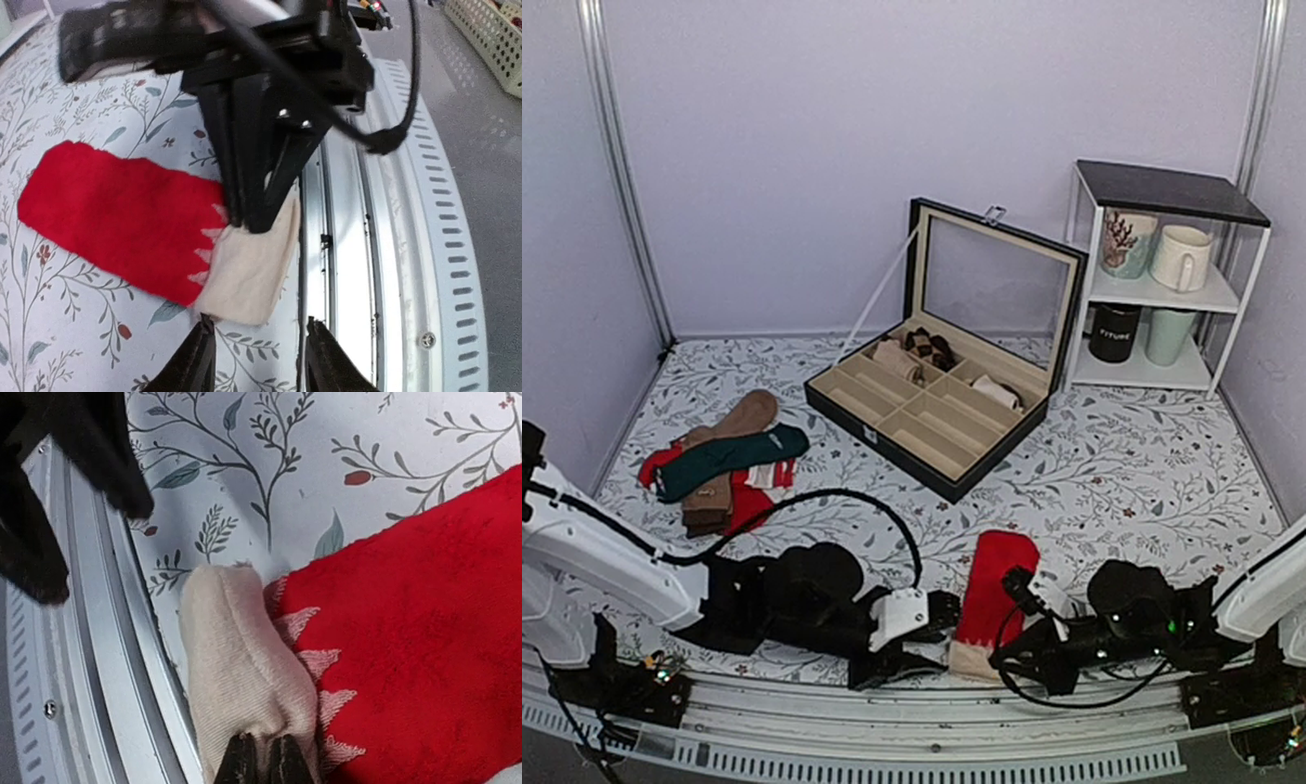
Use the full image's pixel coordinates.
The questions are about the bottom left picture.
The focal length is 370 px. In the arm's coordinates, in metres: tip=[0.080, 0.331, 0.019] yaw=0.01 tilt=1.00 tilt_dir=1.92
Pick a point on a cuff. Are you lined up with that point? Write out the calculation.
Cuff: at (236, 661)
Where the gripper would land, going straight down: (264, 749)
Error right in the image ≈ -0.002 m
Error up in the image ≈ 0.024 m
Image right, in the arm's axes = (cos(yaw), sin(yaw)) = (cos(0.01), sin(0.01)) = (1.000, 0.010)
Image up, in the arm's axes = (-sin(yaw), cos(yaw)) = (-0.010, 1.000)
Move = error right × image right + error up × image up = -0.002 × (1.000, 0.010) + 0.024 × (-0.010, 1.000) = (-0.002, 0.024) m
New position = tip + move = (0.080, 0.331) + (-0.002, 0.024) = (0.078, 0.355) m
Distance to move = √((-0.002)² + 0.024²) = 0.024 m
Lined up (within 0.02 m)? 0.024 ≥ 0.02, so no
